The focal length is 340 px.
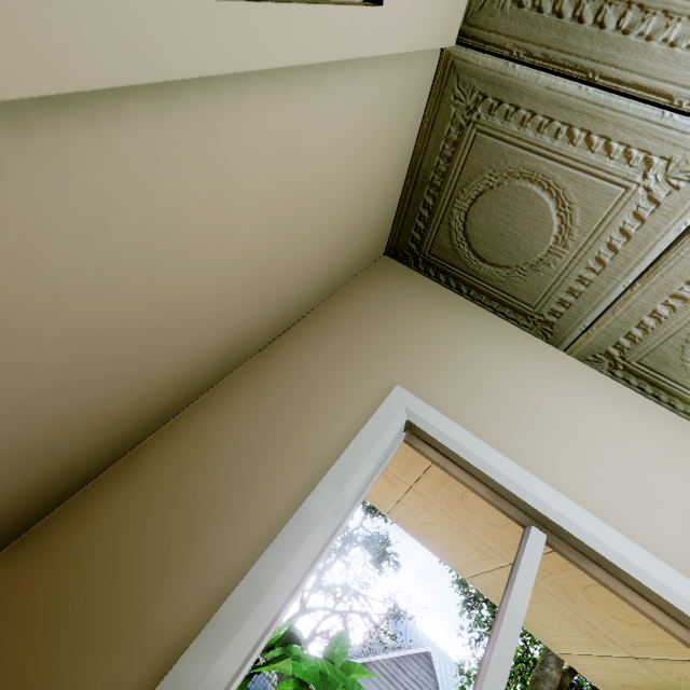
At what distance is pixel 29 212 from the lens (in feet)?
1.73

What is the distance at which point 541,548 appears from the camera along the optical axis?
1.07m

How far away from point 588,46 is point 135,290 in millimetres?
1428

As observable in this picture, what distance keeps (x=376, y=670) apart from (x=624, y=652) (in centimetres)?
2088

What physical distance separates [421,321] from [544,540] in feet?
3.03

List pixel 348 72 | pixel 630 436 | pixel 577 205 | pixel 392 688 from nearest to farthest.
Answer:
pixel 348 72
pixel 577 205
pixel 630 436
pixel 392 688

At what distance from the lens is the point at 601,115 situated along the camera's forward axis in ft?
3.57

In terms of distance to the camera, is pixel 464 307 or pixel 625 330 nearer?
pixel 625 330

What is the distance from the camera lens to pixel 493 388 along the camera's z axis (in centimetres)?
140

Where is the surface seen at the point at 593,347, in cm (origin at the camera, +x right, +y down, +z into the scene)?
(108, 1, 151)

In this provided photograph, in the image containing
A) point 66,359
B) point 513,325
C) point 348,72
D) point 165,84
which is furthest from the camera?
point 513,325

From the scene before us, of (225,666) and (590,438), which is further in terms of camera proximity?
(590,438)

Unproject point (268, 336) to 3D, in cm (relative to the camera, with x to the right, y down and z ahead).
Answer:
(-30, -3, 134)

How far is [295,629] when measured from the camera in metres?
3.21

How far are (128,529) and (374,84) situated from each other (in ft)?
4.69

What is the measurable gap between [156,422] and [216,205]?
678 millimetres

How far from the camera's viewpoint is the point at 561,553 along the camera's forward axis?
3.64 ft

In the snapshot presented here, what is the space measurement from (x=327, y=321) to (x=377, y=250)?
0.55 meters

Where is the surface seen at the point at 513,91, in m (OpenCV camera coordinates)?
(0.58, -0.87, 1.18)

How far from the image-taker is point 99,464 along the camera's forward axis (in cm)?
96

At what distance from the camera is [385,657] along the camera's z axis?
706 inches

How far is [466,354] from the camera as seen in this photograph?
1.50 m

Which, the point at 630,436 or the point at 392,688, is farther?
the point at 392,688
